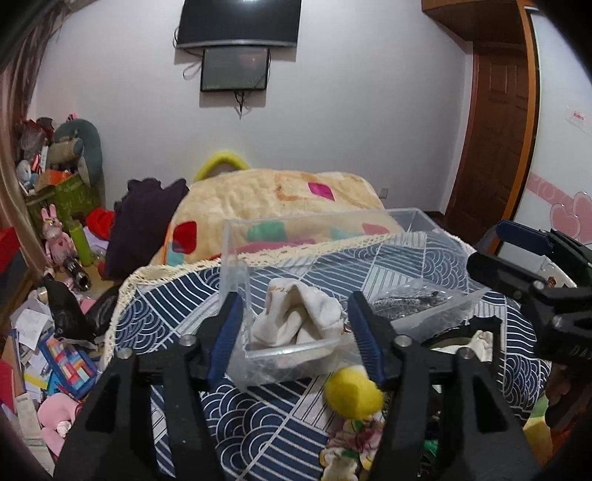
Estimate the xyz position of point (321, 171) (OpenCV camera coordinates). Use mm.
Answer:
(180, -499, 1604)

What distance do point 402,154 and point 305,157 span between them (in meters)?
0.870

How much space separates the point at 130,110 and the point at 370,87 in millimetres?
1660

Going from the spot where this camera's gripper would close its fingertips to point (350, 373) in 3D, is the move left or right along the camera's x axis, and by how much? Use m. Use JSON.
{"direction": "right", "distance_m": 0.038}

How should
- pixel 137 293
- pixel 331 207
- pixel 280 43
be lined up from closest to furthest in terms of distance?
pixel 137 293, pixel 331 207, pixel 280 43

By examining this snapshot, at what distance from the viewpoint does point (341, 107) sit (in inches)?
53.88

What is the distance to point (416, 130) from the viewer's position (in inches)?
62.52

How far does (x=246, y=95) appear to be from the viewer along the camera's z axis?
1.185 m

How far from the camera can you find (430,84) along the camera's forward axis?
53.64 inches

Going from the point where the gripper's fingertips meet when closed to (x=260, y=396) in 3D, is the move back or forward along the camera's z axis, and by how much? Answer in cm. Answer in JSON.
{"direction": "forward", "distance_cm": 3.1}

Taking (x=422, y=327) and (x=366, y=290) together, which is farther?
(x=366, y=290)

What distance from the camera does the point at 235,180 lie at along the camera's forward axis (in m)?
0.712

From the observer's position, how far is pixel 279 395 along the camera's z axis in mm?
162

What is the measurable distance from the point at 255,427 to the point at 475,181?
2415 millimetres

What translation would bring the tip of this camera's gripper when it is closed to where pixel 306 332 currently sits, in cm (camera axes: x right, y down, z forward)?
(0.7, 3.4, 2.7)

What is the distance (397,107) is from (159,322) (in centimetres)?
192.6

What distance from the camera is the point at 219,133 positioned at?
1277 millimetres

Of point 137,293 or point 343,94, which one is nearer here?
point 137,293

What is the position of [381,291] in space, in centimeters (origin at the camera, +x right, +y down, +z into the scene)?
(10.1, 6.3, 25.5)

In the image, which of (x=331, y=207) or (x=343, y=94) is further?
(x=343, y=94)

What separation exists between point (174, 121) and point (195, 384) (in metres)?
1.526

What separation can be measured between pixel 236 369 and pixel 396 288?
0.206 meters

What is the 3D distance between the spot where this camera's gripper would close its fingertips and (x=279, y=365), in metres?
0.056

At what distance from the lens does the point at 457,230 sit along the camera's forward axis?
193.7 centimetres

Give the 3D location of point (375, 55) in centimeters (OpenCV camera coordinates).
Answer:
(57.2, -133.6, 117.6)

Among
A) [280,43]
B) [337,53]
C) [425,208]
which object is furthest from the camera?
[425,208]

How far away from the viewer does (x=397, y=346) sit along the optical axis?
69mm
